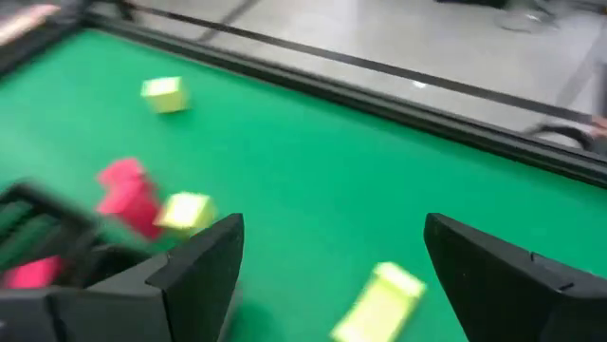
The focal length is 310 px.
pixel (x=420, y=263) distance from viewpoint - 23.6 centimeters
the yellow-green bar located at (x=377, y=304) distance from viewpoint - 20.8 centimeters
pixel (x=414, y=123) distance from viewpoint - 30.7 centimeters
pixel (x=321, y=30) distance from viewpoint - 191.0 centimeters
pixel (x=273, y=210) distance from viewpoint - 27.5 centimeters
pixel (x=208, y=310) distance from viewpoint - 7.6 centimeters
